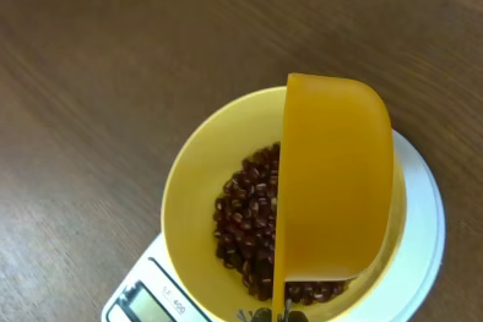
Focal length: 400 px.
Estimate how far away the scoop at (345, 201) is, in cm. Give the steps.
Real span ≈ 3.1 cm
Edges: (277, 197), (388, 204)
Apparent span = √((388 - 277)² + (204 - 197)²) = 111 px
Depth = focal length × real span / apparent span = 400 × 3.1 / 111 = 11.2 cm
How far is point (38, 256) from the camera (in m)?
0.32
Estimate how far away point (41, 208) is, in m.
0.33
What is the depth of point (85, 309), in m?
0.29
